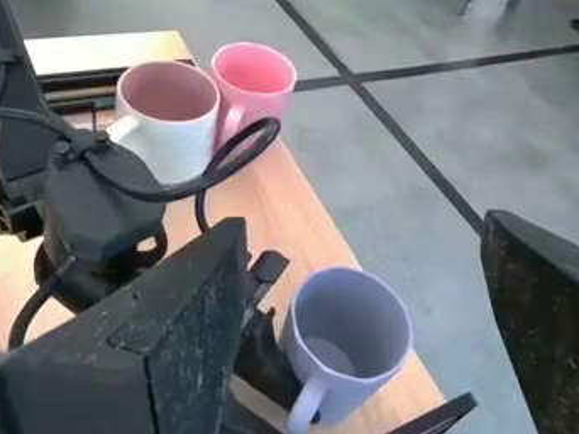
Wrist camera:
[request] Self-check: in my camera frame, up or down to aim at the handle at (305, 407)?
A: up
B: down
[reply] B: down
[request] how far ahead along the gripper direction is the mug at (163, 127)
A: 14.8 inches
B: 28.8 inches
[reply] A: 14.8 inches
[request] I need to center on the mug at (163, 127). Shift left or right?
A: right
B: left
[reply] B: left
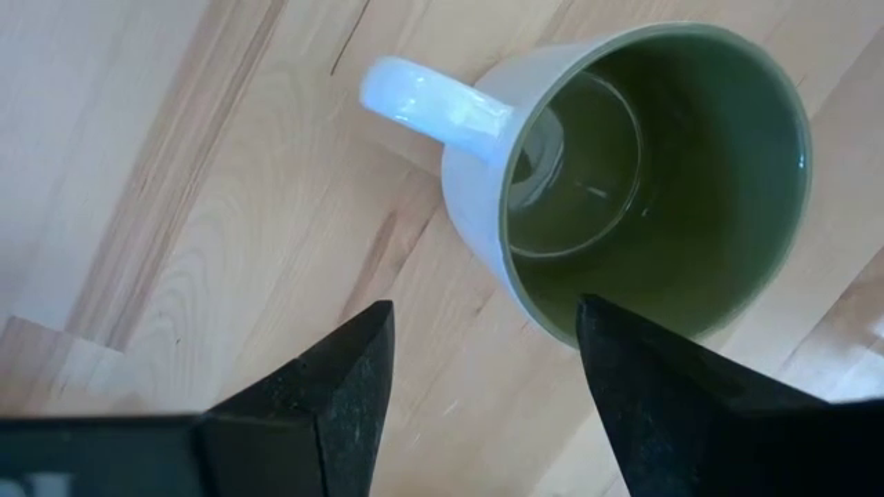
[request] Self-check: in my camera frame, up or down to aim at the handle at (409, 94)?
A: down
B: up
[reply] B: up
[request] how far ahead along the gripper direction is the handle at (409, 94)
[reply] 1.0 inches
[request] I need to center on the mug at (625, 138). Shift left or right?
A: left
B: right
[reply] B: right
